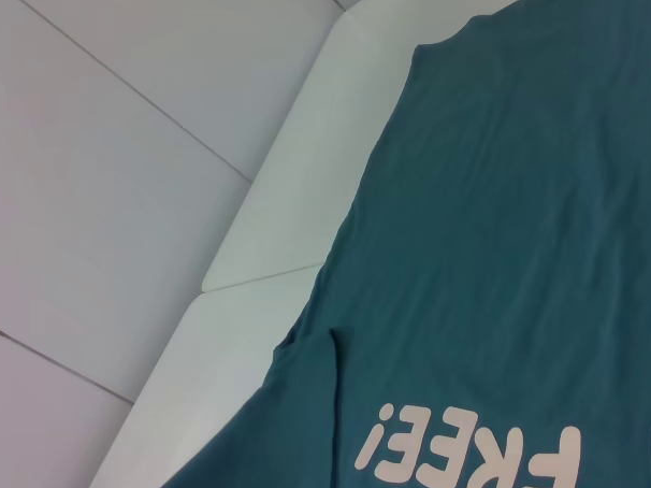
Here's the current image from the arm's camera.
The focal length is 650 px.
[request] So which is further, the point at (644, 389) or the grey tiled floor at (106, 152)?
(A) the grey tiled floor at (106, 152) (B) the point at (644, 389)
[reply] A
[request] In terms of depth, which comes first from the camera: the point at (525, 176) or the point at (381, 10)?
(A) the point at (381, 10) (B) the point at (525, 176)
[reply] B
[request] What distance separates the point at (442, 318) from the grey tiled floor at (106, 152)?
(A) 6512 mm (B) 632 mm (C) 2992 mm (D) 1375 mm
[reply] B
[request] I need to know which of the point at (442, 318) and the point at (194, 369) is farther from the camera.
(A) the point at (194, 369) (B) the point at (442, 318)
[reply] A
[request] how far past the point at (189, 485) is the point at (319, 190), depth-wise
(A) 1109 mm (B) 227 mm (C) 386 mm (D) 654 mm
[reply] B
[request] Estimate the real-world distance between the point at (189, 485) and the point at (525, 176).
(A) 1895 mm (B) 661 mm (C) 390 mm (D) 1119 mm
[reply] C
